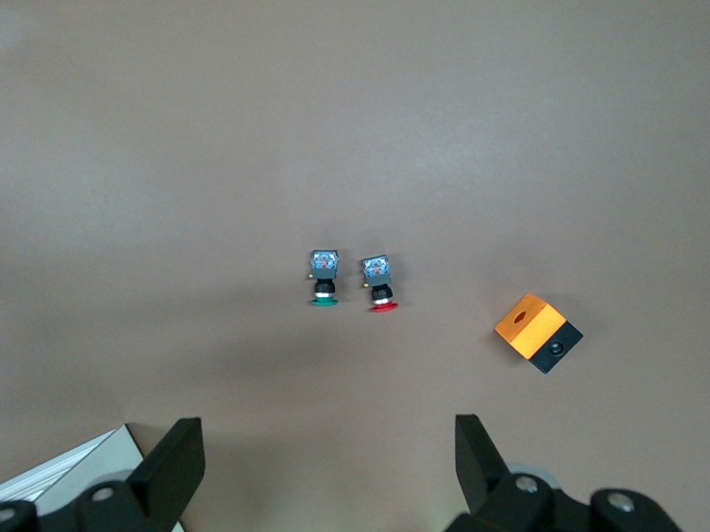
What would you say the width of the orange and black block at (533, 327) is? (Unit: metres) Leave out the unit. 0.089
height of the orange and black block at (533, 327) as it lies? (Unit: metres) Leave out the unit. 0.077
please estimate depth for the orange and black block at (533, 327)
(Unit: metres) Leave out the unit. 0.549
